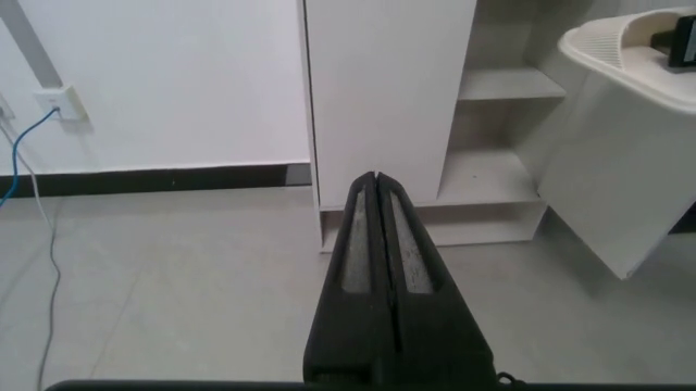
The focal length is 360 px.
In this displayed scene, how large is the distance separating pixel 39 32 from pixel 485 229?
1.11 m

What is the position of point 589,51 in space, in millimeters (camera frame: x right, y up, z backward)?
(268, 162, -382)

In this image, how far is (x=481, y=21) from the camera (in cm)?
77.6

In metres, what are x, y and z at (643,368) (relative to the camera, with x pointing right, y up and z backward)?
(0.570, -0.323, -0.667)

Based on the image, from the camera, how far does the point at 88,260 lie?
84.3cm

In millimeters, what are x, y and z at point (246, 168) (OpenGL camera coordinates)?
(-274, 86, -990)

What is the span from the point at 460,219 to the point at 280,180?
506mm

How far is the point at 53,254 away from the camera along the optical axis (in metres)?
0.85

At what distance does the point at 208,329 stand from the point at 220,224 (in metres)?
0.29

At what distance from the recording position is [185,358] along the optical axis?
0.68 meters

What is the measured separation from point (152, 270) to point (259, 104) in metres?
0.47

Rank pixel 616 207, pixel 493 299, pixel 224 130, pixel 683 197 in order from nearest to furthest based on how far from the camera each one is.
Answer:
1. pixel 683 197
2. pixel 616 207
3. pixel 493 299
4. pixel 224 130

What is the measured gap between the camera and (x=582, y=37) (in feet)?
1.28

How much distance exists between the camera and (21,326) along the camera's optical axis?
722 millimetres

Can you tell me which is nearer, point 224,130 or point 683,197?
point 683,197

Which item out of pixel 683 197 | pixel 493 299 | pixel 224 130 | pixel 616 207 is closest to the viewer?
pixel 683 197

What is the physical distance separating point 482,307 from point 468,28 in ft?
1.81

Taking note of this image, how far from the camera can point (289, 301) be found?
76.7 centimetres

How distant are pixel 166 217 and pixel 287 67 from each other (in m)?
0.50

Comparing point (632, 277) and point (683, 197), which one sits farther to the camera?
point (632, 277)

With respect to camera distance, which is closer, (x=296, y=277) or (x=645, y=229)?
(x=645, y=229)

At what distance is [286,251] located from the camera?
86.7 centimetres

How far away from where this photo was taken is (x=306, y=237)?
2.963ft
